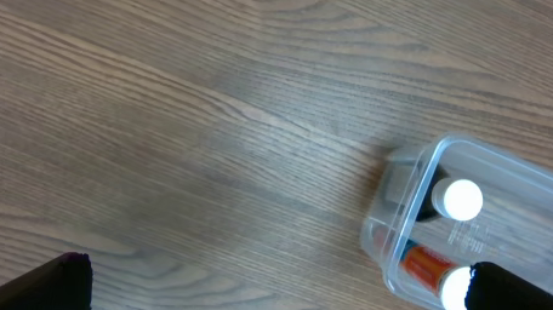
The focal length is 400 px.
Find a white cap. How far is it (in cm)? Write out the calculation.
Position in the image: (459, 197)
Endpoints: (453, 218), (461, 180)
Span in the image = √((461 - 453)² + (218 - 180)²) = 39 px
Real span ≈ 2.8 cm
Depth = focal length × real span / span in the image = 400 × 2.8 / 39 = 28.7 cm
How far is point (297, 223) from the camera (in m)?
0.377
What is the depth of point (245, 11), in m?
0.374
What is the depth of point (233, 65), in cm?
37.1
